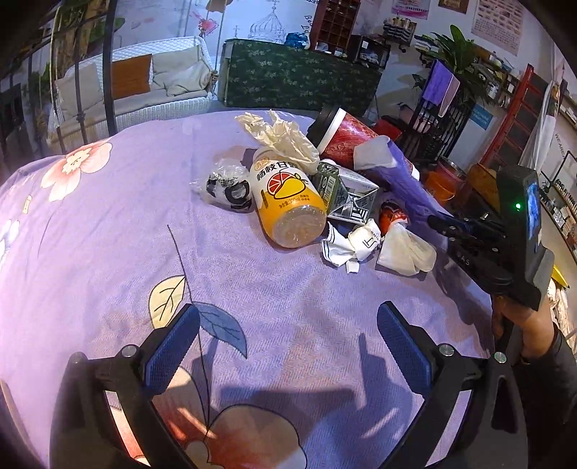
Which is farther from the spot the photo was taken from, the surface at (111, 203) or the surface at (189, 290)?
The surface at (111, 203)
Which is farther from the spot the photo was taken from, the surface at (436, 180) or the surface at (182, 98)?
The surface at (436, 180)
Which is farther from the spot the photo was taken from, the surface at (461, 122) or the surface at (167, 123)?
The surface at (461, 122)
